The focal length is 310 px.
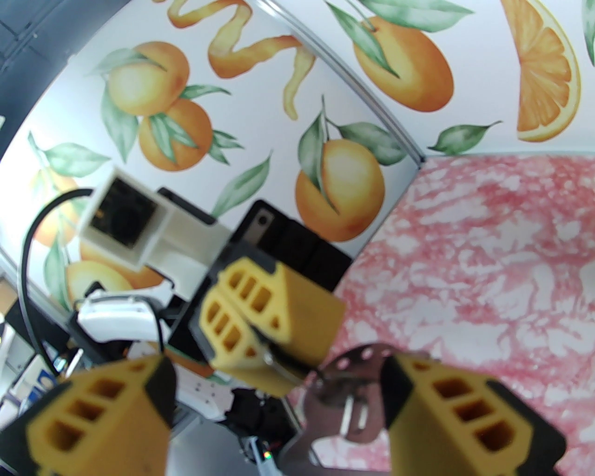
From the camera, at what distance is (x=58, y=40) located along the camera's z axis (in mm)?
1798

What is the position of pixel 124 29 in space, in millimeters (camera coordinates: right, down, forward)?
(-411, -519, 615)

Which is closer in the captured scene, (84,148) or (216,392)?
(216,392)

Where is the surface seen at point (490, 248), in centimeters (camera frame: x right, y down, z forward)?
(36.1, 4.2, 43.5)

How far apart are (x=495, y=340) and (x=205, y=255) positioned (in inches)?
15.74

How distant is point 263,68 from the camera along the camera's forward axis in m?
0.728

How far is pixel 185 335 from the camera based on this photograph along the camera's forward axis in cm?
16.0

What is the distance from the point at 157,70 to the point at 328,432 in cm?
80.1

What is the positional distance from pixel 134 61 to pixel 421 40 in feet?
2.222

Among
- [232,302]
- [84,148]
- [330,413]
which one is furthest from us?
[84,148]

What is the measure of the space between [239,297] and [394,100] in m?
0.789

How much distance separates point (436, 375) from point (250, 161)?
2.372 feet

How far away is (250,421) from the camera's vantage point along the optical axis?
46.8 cm

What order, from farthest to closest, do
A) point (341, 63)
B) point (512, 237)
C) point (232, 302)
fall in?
point (341, 63), point (512, 237), point (232, 302)

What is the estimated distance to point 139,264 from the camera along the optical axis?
14.5cm

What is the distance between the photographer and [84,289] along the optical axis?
68.6 centimetres

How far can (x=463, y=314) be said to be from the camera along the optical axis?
15.86 inches

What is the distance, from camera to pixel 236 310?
0.119m

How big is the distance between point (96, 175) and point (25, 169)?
241 millimetres

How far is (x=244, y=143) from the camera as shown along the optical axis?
2.450 ft

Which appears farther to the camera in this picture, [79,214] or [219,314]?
[79,214]

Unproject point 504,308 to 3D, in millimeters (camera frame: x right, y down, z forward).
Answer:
(328, 122, 343)

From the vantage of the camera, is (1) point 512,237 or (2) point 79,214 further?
(2) point 79,214
